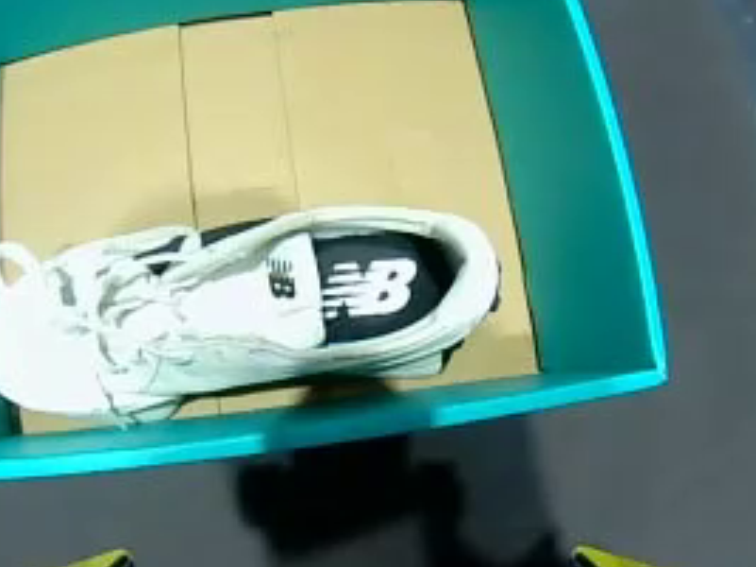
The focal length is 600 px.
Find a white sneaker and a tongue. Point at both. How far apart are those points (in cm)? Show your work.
White sneaker: pixel (134, 324), depth ~ 27.7 cm
Tongue: pixel (267, 301), depth ~ 27.1 cm
Gap in the image plane ~ 6.7 cm
Depth gap = 27.7 - 27.1 = 0.6 cm
Straight-line distance = sqrt(gap in the image plane**2 + depth gap**2) = sqrt(6.7**2 + 0.6**2) = 6.7 cm
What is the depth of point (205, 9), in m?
0.364
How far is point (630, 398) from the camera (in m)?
0.399
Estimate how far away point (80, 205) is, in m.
0.361
